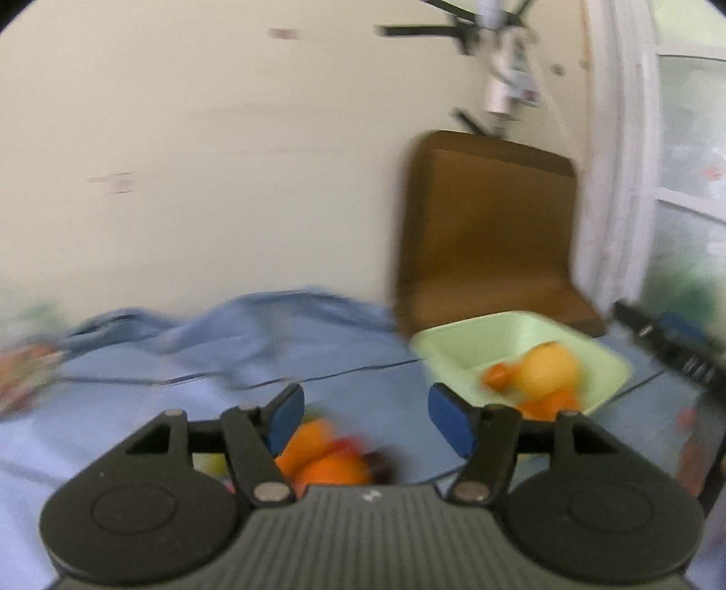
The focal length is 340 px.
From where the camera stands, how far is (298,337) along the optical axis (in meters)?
0.418

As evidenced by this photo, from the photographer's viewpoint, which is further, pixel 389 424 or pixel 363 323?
pixel 363 323

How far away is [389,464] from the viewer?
0.702 ft

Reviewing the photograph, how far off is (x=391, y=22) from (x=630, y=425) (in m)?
0.559

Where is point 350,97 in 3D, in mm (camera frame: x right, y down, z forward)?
(-28, -266, 362)

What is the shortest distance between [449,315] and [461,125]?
28.3cm

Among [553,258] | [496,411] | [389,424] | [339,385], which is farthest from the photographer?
[553,258]

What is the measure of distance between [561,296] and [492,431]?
550 mm

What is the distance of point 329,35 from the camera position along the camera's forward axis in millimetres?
316

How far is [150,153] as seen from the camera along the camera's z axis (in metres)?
0.307

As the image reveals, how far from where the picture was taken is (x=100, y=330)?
1.124 feet

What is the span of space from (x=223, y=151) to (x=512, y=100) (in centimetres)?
39.2

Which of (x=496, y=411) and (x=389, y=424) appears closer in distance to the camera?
(x=496, y=411)

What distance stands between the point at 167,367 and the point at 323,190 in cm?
28.4

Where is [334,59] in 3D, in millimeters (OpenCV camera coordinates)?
(-48, -312, 333)

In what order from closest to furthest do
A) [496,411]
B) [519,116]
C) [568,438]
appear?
[568,438] → [496,411] → [519,116]

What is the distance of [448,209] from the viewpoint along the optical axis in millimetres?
438

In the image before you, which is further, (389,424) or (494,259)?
(494,259)

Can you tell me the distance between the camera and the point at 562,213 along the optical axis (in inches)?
20.45

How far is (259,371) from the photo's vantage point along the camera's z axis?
348 mm

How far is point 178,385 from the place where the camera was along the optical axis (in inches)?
12.05

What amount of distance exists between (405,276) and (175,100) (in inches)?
15.25

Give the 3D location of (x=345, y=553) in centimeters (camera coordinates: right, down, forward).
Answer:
(-0.4, 3.9, 4.3)
